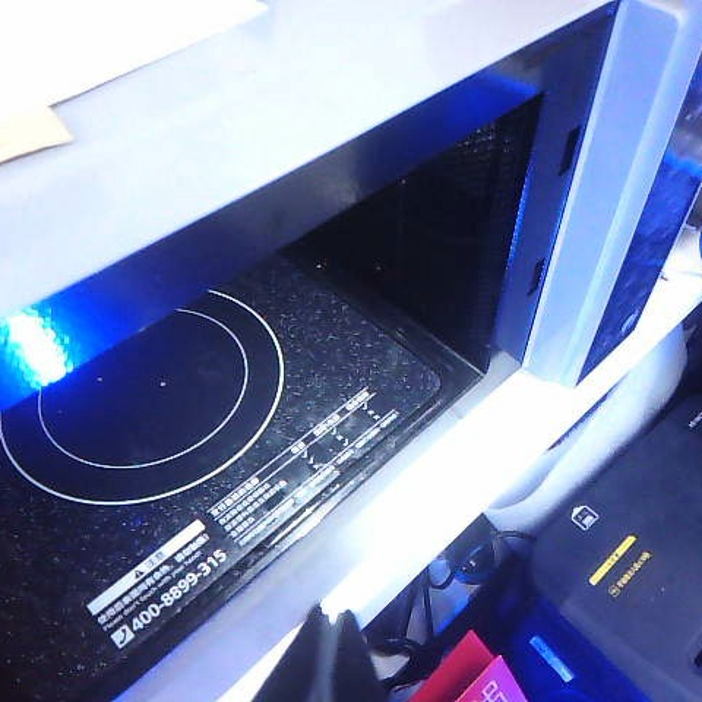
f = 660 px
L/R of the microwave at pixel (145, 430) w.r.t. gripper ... Left.
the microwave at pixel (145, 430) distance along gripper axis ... 23.6 centimetres.
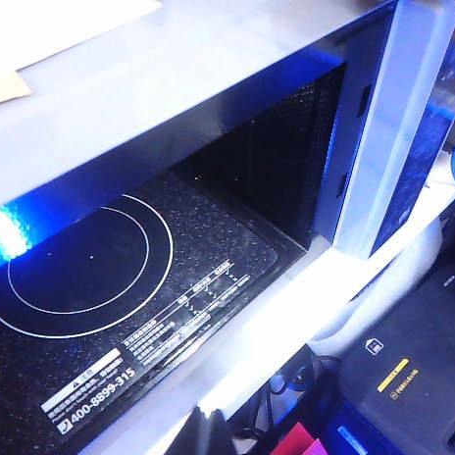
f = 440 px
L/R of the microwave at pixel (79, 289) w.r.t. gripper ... Left.
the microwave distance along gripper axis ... 23.4 centimetres.
